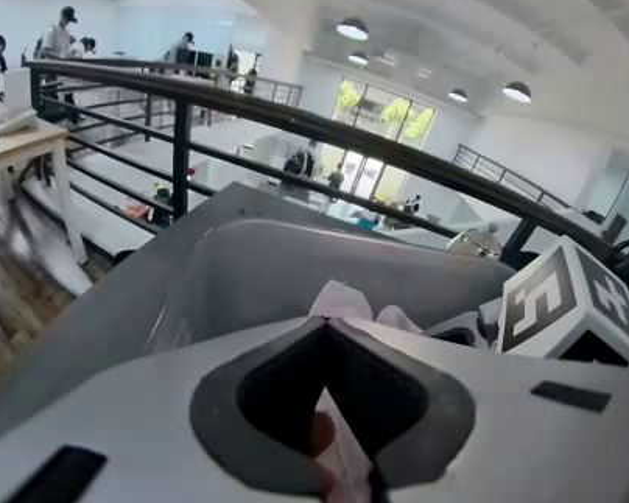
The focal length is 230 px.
Looking at this photo, what's the depth of pixel [491, 25]?
a. 4.5 m
b. 2.4 m
Answer: b
Please determine whether pixel [509, 100] is closer to the camera than pixel [477, 22].
a. No
b. Yes
Answer: a
Could you check which is nearer to the camera, pixel [505, 257] or pixel [481, 77]?
a. pixel [481, 77]
b. pixel [505, 257]
Answer: b
Looking at this photo, would you say pixel [427, 173] is nearer to the camera than pixel [469, 246]?
a. No
b. Yes
Answer: a
How far are pixel [509, 100] and pixel [505, 257] from each other?
a. 3.7 m
b. 6.7 m
Answer: b
